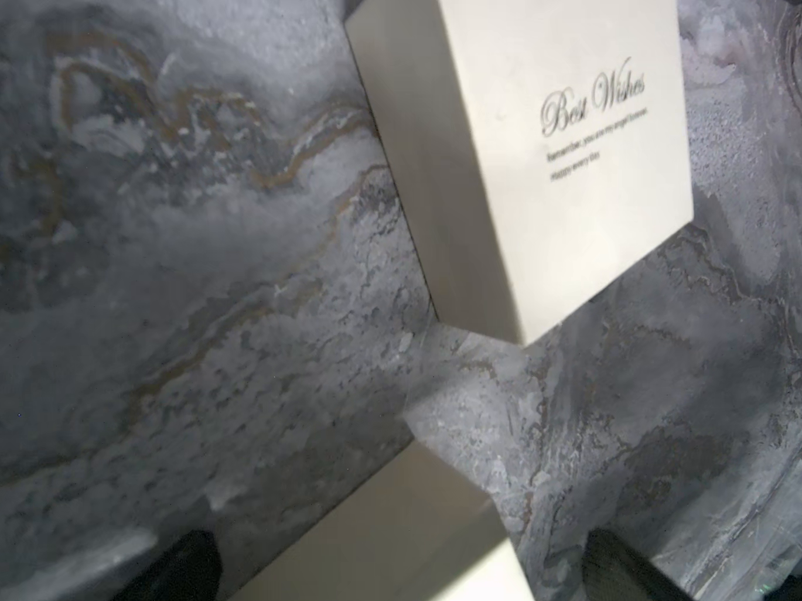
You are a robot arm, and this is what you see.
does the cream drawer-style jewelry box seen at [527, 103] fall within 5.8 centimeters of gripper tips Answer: no
